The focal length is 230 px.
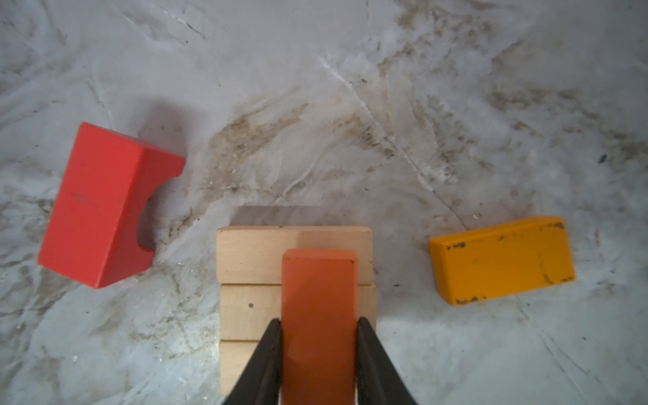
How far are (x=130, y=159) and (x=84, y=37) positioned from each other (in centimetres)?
8.9

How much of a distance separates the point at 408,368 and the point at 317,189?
0.101 metres

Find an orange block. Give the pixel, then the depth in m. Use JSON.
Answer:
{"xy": [318, 280], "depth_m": 0.086}

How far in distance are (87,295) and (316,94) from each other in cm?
16.3

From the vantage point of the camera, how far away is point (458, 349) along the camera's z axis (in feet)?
0.394

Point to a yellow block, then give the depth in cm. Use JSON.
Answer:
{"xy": [502, 259], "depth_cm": 10.4}

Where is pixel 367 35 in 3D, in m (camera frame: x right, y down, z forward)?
(0.025, -0.081, 0.119)

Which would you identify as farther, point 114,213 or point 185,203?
point 185,203

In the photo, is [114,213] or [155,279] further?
[155,279]

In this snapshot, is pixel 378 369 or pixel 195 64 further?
pixel 195 64

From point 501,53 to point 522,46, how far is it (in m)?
0.011

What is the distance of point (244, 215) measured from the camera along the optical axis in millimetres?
122

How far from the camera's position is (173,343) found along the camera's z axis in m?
0.125

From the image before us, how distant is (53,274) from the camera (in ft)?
0.415

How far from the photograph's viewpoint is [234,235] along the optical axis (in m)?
0.108

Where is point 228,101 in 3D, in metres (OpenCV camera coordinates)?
(-0.048, -0.049, 0.122)

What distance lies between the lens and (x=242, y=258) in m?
0.108

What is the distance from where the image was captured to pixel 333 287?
86mm

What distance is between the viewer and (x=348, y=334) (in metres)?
0.085

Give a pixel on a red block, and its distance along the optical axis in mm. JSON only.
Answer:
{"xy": [102, 203], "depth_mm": 94}
